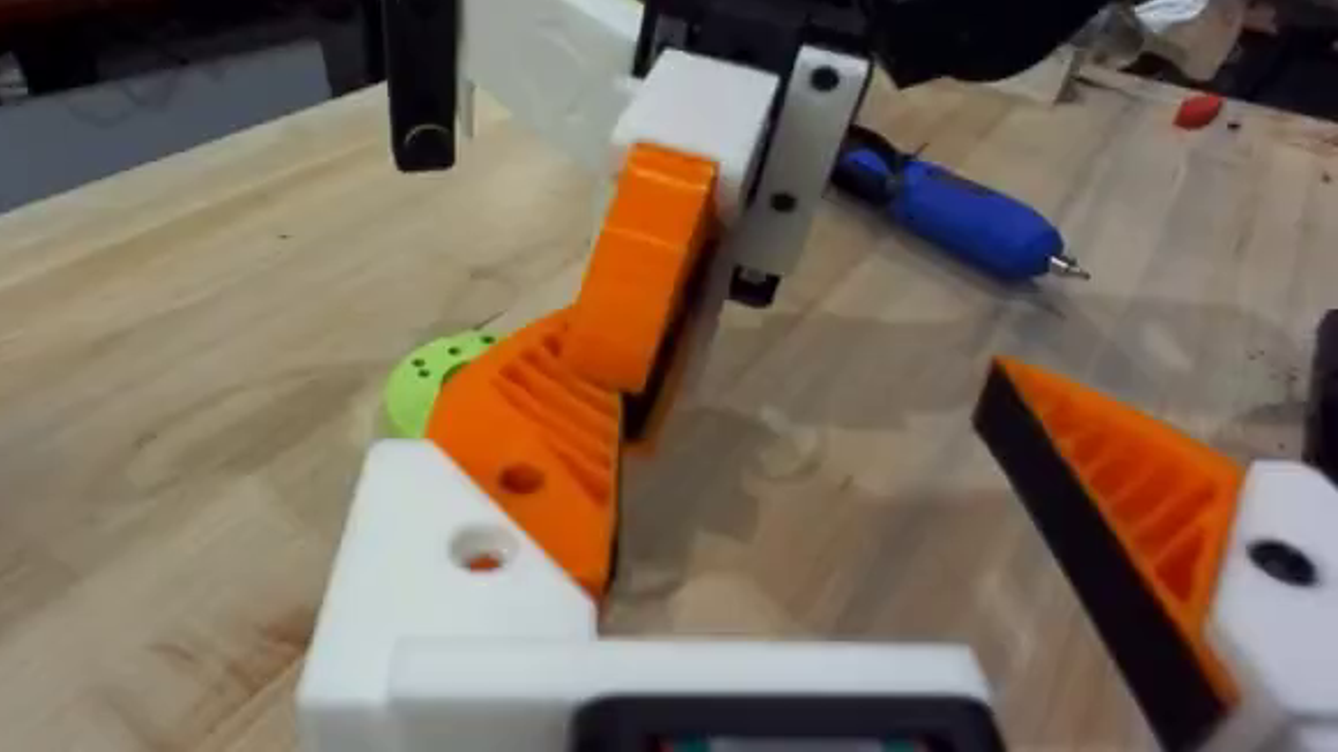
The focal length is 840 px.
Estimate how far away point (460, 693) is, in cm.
9.2
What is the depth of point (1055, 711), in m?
0.30
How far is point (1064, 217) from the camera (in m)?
0.60
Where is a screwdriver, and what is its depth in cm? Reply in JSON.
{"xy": [965, 217], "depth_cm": 52.7}
